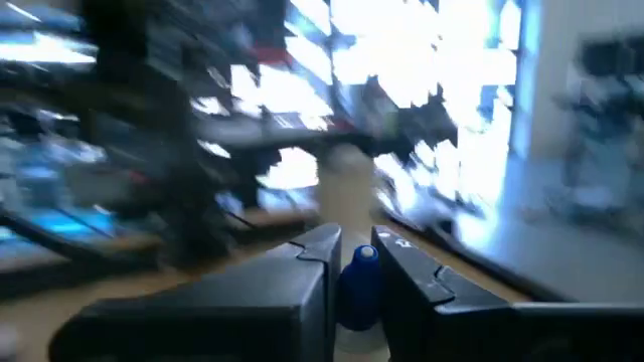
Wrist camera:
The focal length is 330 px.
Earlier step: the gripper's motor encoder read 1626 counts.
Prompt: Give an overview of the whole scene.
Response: Two dark gripper jaws reach in from the bottom of the view, with a small blue object between their tips. Behind them is a badly blurred, cluttered room with a pale upright shape near the middle and bright light coming through large windows.

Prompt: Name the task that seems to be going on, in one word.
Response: Grasping

Prompt: Depth of point [475, 16] minus depth of the point at [359, 277]? Measure in feet. Number only.
Response: 9.8

Prompt: So how far away from us is point [540, 83] in this picture? Measure in feet. Number only.
Response: 10.3

Prompt: Tell me how far into the scene point [492, 240] sits, measured from the camera. Measure in feet. Number only.
Response: 8.1

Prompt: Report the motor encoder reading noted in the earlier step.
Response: The gripper's motor encoder read 1626 counts.

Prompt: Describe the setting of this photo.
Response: It is a cluttered indoor space, perhaps a workshop or lab, with bright windows in the background.

Prompt: how far the point at [359, 277] from point [540, 237]
Measure in feet. Number only.
Response: 9.6

